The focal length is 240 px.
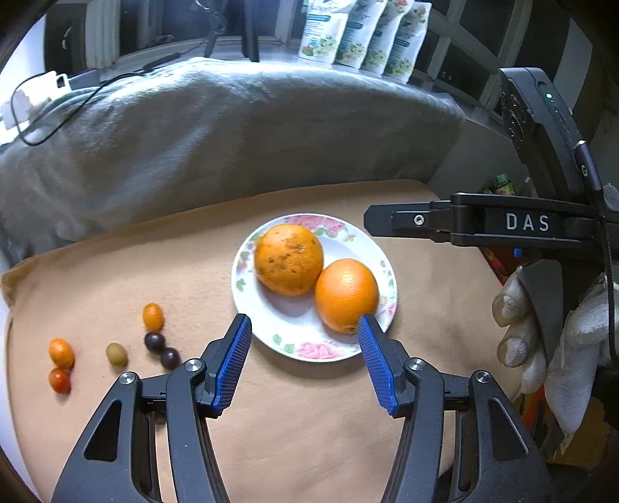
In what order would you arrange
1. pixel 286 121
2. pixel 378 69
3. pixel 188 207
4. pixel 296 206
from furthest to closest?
pixel 378 69
pixel 296 206
pixel 188 207
pixel 286 121

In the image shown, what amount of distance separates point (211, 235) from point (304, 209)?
0.14m

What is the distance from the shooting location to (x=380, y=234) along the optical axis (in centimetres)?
13.2

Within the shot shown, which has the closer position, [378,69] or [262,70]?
[262,70]

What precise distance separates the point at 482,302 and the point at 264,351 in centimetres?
34.0

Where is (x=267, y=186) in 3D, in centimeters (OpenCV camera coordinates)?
(-5.1, -9.9, 32.0)

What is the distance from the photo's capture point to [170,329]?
8.59 inches

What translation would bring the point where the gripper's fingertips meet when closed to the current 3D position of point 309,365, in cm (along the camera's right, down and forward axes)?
(0.5, 7.4, 9.2)

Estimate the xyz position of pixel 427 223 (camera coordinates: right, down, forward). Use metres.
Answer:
(0.060, -0.017, 0.106)

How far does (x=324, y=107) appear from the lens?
250 mm

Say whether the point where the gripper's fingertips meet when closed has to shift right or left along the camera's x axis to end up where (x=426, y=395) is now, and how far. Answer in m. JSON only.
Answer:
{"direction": "right", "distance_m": 0.038}

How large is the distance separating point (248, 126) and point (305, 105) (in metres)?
0.07

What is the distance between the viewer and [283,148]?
0.28 metres

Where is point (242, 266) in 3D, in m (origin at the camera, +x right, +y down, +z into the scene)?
(-0.066, 0.009, 0.248)

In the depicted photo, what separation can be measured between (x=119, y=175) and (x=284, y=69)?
0.728ft

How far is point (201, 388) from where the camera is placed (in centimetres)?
6.8

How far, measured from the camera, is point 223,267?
0.27 metres

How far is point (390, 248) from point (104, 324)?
1.295 ft

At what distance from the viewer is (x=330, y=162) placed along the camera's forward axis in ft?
1.09

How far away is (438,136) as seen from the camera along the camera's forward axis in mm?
349

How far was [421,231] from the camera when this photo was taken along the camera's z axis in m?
0.11

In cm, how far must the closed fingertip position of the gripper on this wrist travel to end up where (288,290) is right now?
10.2

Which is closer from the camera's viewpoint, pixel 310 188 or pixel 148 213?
pixel 148 213

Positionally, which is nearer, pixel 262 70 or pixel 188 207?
pixel 262 70

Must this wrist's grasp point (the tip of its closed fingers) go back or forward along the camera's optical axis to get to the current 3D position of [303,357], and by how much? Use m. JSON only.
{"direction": "forward", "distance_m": 0.070}

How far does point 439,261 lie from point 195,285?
350 mm

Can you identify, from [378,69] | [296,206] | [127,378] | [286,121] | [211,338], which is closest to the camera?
[127,378]
